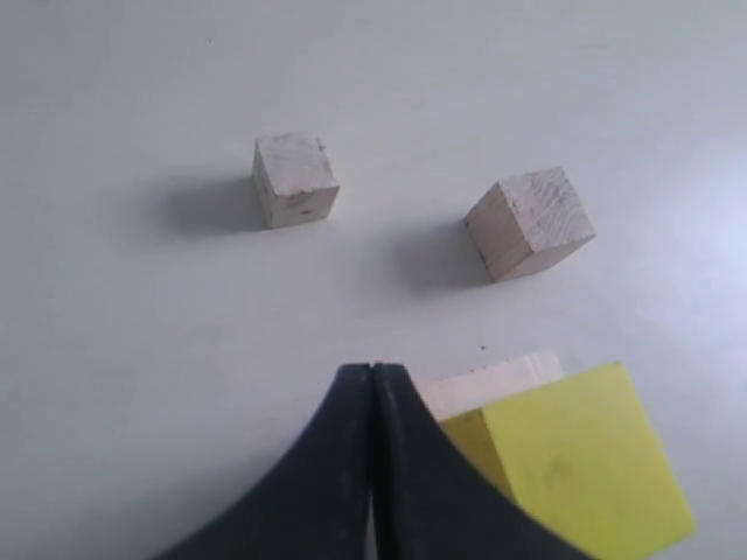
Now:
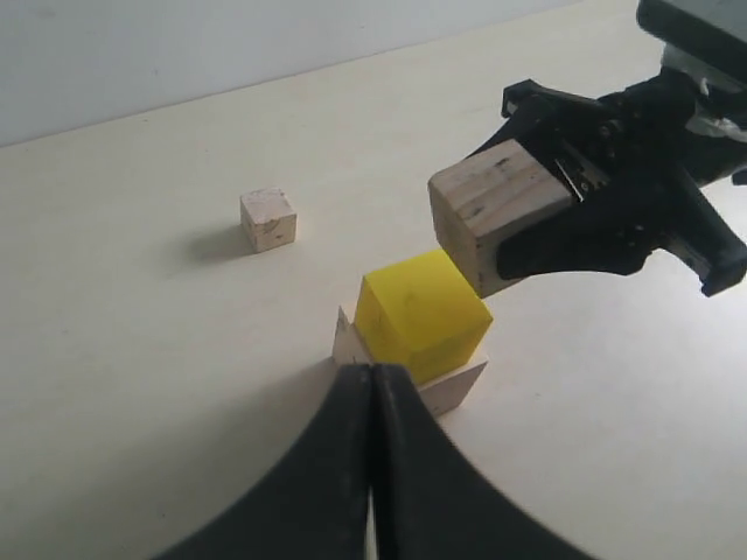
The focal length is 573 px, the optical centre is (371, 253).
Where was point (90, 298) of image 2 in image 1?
[3, 268]
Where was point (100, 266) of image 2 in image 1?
[26, 215]
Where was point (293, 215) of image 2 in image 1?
[335, 187]
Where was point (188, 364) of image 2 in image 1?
[144, 404]
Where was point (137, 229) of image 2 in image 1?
[91, 159]
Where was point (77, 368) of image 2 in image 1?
out of view
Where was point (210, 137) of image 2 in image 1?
[222, 22]
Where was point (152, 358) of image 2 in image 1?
[88, 387]
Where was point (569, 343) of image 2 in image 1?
[684, 437]
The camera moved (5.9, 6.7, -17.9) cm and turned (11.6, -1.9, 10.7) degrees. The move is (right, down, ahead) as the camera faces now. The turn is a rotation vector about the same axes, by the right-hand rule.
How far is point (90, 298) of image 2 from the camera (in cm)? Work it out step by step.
Same point in image 1: (3, 268)
Lens distortion: small
With the camera's turn undone = (3, 268) rotated by (-11.6, 1.9, -10.7) degrees = (36, 453)
Shift in y = 453 - 298 = 155 px
Pixels from centre = 453 - 253 = 200 px
Depth = (focal length * move down - pixels from centre * move ahead) / shift = (573 * 6.7 - 200 * (-17.9)) / 155 = (3839.1 - (-3580)) / 155 = 7419.1 / 155 = 47.9 cm
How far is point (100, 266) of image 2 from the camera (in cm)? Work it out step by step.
Same point in image 1: (26, 215)
Lens distortion: small
With the camera's turn undone = (26, 215) rotated by (-11.6, 1.9, -10.7) degrees = (55, 394)
Shift in y = 394 - 266 = 128 px
Pixels from centre = 394 - 253 = 141 px
Depth = (focal length * move down - pixels from centre * move ahead) / shift = (573 * 6.7 - 141 * (-17.9)) / 128 = (3839.1 - (-2523.9)) / 128 = 6363 / 128 = 49.7 cm
